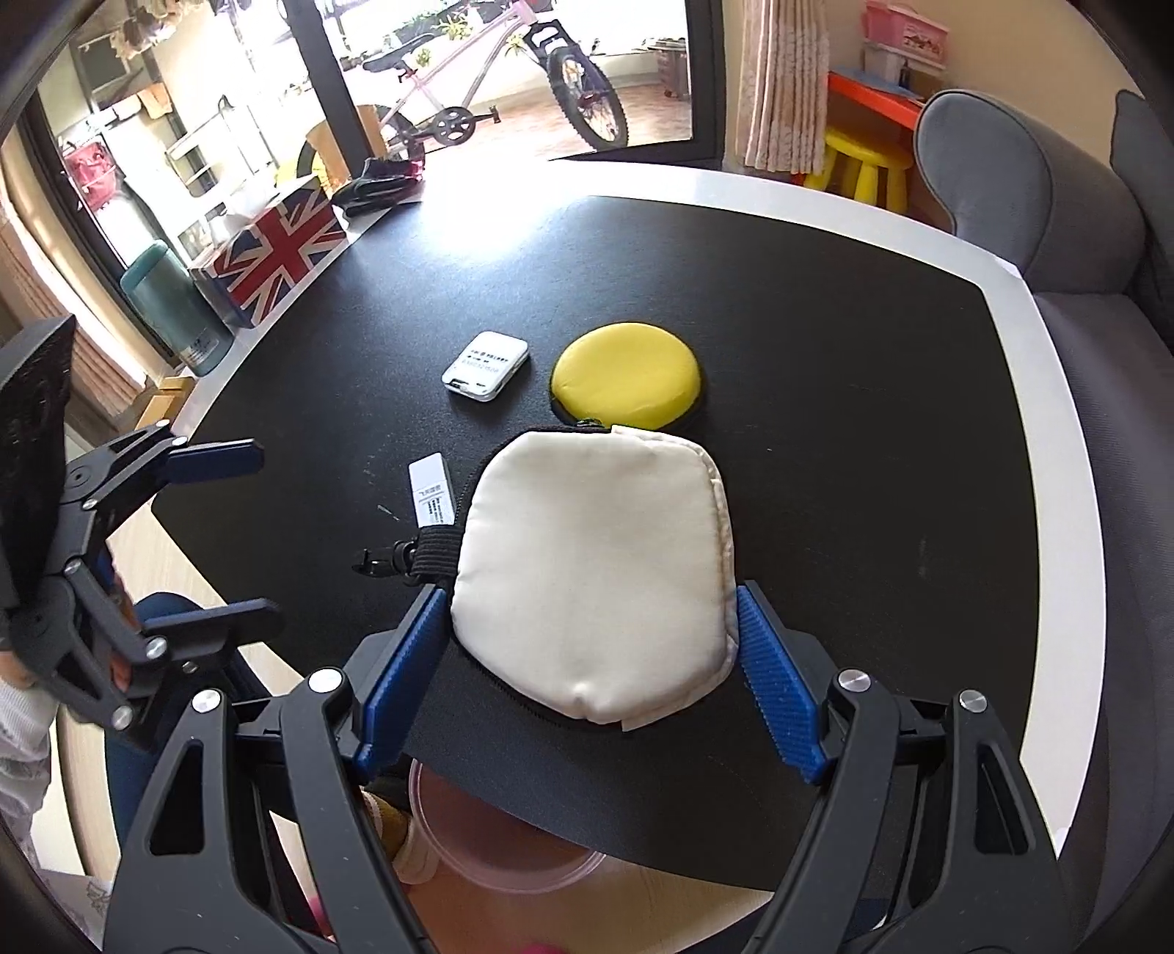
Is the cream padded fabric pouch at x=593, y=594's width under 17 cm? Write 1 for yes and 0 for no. 1
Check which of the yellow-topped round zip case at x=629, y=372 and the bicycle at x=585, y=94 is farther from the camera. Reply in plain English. My answer is the bicycle.
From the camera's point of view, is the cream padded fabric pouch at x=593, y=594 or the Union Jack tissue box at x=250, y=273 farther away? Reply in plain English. The Union Jack tissue box sits farther back.
